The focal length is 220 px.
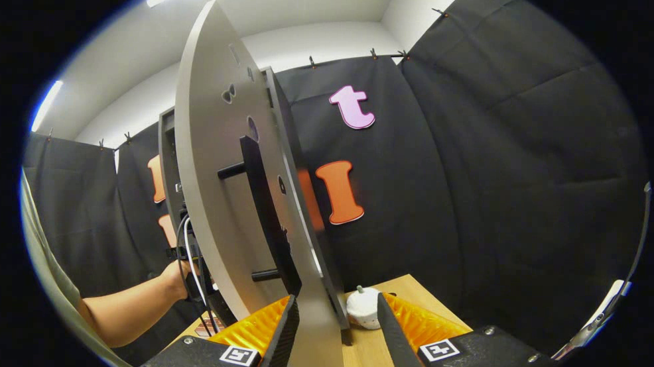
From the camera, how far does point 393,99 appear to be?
89.8cm

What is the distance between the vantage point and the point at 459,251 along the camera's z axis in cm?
82.0

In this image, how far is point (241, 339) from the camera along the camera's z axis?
71 mm

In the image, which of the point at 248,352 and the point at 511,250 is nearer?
the point at 248,352

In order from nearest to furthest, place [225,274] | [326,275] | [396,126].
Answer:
[225,274] < [326,275] < [396,126]

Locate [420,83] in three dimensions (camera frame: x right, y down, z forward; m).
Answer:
(0.449, -0.568, 0.869)

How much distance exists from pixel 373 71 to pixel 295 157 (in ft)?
2.539

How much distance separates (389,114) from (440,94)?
268 millimetres

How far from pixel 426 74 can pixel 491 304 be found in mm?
1271

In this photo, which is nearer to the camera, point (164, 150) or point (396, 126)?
point (164, 150)

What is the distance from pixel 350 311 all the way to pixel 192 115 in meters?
0.605

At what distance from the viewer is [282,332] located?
8.5cm

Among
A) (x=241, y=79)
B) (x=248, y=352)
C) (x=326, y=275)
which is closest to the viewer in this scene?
(x=248, y=352)

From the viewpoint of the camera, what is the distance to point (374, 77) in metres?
0.912

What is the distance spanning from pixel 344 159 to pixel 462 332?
32.45 inches

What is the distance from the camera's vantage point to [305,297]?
0.261 meters

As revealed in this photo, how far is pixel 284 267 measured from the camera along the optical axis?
5.55 inches

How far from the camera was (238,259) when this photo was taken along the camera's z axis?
0.451 feet

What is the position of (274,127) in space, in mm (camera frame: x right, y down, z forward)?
(-119, -147, 462)

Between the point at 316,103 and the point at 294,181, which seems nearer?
the point at 294,181

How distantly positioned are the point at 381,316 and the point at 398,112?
3.148ft

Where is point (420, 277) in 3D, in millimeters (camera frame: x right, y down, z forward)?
(426, 481, 811)

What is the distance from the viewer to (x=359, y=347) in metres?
0.405
